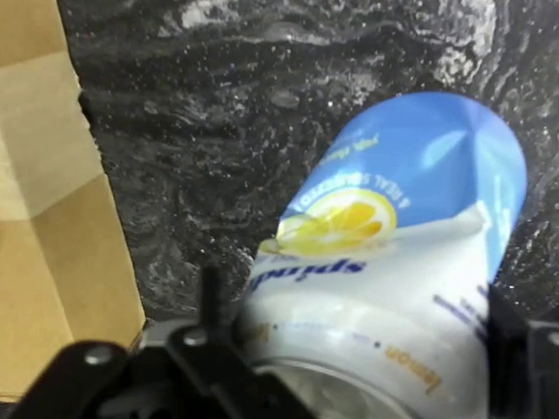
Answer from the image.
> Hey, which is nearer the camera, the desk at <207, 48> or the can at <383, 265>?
the can
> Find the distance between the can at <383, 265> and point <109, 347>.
65 millimeters
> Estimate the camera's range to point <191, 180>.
377 millimeters
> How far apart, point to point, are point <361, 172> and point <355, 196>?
9 millimeters
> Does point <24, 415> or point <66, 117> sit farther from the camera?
point <66, 117>
